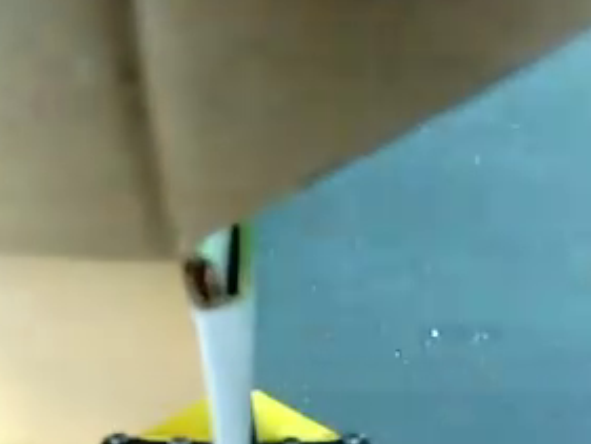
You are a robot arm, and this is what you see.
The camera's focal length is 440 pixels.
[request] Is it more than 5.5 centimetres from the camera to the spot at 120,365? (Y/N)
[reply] Y.
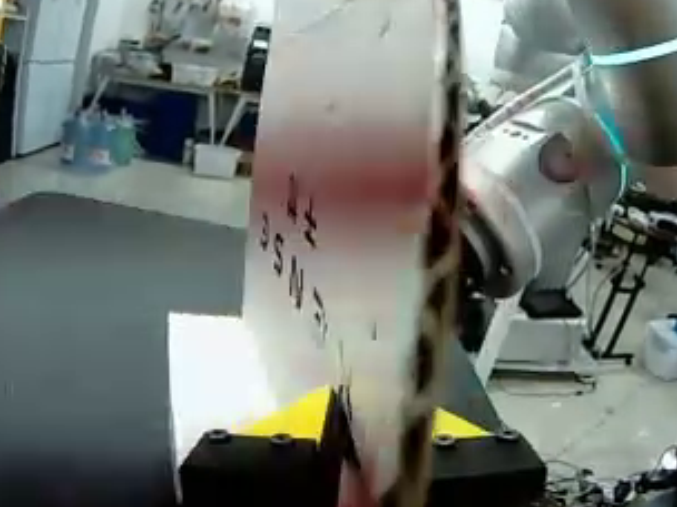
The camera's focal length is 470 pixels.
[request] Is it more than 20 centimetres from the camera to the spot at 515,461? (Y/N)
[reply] N.
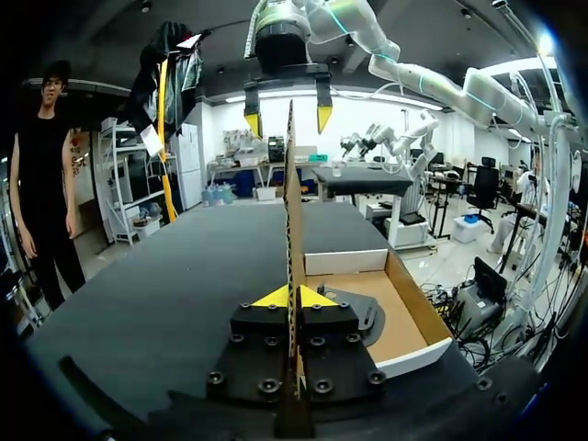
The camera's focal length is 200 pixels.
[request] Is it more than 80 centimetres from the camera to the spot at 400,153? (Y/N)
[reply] Y.
